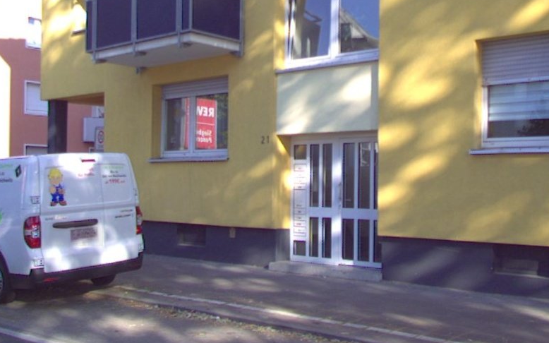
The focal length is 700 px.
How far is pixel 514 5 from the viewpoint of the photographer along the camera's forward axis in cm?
882

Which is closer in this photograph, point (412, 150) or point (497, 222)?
point (497, 222)

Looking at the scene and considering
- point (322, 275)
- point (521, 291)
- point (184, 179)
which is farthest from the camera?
point (184, 179)

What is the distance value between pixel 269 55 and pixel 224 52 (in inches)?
37.8

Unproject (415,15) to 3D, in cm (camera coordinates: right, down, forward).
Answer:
(196, -209, 974)

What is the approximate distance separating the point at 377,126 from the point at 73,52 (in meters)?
8.09

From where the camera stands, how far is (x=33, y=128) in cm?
2999

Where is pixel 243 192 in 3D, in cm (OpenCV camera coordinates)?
(-52, 34, 1190)

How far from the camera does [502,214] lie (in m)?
8.90

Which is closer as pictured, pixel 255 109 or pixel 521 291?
pixel 521 291

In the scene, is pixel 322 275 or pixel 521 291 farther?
pixel 322 275

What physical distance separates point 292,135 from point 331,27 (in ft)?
7.49

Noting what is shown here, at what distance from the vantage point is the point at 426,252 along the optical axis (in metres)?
9.69

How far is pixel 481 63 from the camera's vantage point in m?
9.31

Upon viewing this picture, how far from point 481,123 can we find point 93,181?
513 cm

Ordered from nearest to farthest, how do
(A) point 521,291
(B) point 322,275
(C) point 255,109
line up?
(A) point 521,291 → (B) point 322,275 → (C) point 255,109

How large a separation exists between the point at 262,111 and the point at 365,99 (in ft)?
6.54

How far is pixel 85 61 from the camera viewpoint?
1512cm

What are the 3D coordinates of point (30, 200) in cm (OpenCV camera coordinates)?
(-297, 34, 857)

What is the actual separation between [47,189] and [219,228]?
4278 mm

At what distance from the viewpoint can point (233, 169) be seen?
12069 mm

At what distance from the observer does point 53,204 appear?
8741mm

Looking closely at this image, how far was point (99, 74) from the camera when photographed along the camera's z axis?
579 inches
